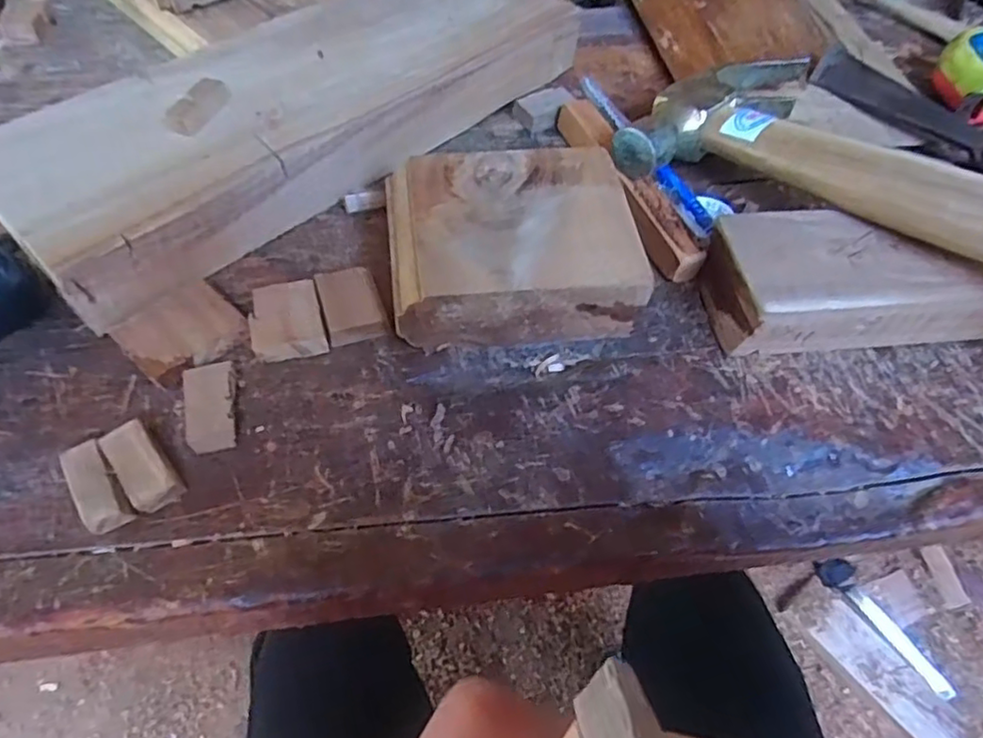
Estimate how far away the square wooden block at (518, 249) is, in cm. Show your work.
Edges: (389, 254), (646, 254)
Real span across the view ~ 11.5 cm
Span in pixels = 646 - 389 = 257 px
Focal length ~ 630 px
Depth = focal length * real span / span in pixels = 630 * 11.5 / 257 = 28.2 cm
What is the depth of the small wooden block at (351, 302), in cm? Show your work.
Edges: (343, 269), (362, 341)
Real span across the view ~ 3.2 cm
Span in pixels = sqrt((362 - 343)**2 + (341 - 269)**2) = 74 px
Depth = focal length * real span / span in pixels = 630 * 3.2 / 74 = 27.2 cm
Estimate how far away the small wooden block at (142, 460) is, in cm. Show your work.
Edges: (119, 426), (164, 506)
Real span across the view ~ 3.3 cm
Span in pixels = sqrt((164 - 119)**2 + (506 - 426)**2) = 92 px
Depth = focal length * real span / span in pixels = 630 * 3.3 / 92 = 22.6 cm
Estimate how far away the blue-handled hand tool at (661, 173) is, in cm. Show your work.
Edges: (581, 81), (711, 227)
Real span across the view ~ 10.5 cm
Span in pixels = sqrt((711 - 581)**2 + (227 - 81)**2) = 195 px
Depth = focal length * real span / span in pixels = 630 * 10.5 / 195 = 33.9 cm
